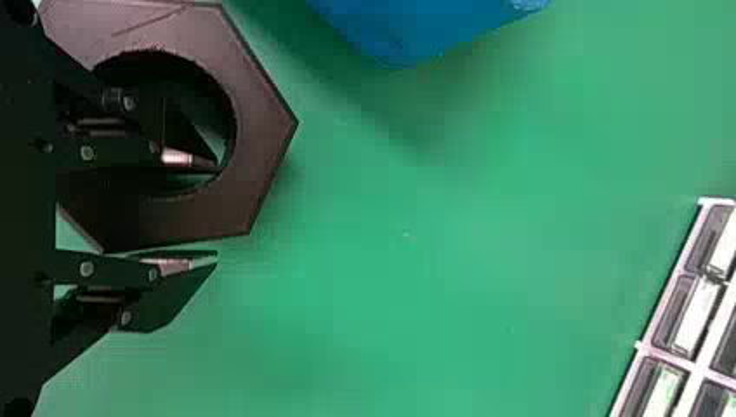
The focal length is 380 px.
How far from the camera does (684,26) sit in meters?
0.332

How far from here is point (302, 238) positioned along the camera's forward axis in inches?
8.44

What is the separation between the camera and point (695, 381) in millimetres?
311

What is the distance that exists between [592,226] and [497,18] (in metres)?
0.246

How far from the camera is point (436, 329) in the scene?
260mm

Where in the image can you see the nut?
[264,129]

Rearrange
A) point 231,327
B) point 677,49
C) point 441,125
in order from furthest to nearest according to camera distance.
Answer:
point 677,49 > point 441,125 > point 231,327

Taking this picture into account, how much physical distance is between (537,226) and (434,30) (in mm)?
188

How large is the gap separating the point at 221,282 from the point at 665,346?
0.379 metres

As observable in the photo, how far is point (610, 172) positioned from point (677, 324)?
0.152 meters

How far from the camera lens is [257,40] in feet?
0.635

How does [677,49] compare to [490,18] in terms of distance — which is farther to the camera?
[677,49]

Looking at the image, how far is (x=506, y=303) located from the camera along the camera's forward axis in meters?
0.284

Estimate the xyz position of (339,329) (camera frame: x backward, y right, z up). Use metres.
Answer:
(-0.230, -0.019, -0.072)

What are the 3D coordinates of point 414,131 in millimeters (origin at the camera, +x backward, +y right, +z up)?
(-236, 28, 51)

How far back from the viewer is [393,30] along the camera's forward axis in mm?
176

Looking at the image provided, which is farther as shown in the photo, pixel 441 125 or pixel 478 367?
pixel 478 367

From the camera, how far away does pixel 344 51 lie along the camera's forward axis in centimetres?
21.2
